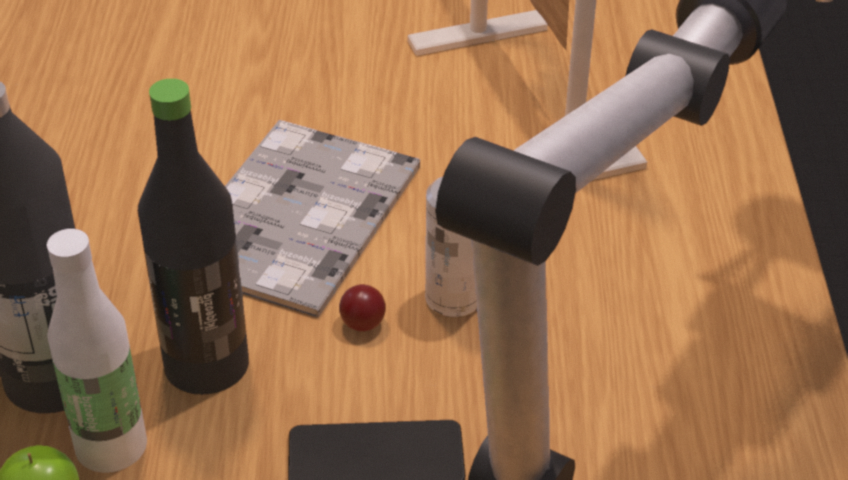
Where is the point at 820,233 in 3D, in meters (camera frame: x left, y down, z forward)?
(-0.694, -0.011, 2.562)

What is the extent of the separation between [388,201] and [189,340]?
0.300 meters

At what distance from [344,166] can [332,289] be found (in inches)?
6.98

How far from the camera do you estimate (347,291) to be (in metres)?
1.317

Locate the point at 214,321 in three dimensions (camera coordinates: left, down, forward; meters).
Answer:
(0.175, 0.068, 1.220)

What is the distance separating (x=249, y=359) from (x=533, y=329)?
48.4cm

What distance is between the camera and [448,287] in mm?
1316

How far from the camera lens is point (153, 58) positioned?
5.392ft

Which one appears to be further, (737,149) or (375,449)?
(737,149)

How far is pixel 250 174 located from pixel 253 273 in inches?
5.71

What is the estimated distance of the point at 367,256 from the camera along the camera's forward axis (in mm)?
1406

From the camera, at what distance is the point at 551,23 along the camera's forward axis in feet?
4.906

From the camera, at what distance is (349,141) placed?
59.80 inches

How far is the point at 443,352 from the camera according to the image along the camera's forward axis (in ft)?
4.312

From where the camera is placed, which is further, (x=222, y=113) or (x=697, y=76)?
(x=222, y=113)

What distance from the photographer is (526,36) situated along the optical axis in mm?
1680

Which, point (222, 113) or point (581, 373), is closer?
point (581, 373)
